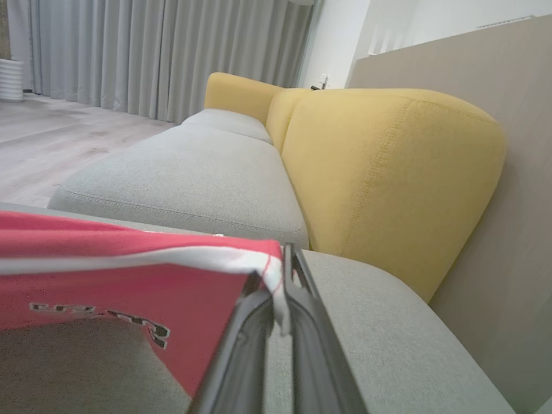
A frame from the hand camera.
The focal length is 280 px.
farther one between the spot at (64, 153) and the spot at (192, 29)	The spot at (192, 29)
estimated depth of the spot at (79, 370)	191 millimetres
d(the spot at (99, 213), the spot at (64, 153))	1502 millimetres
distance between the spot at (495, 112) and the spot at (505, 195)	212 millimetres
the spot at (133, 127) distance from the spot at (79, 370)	2970 millimetres
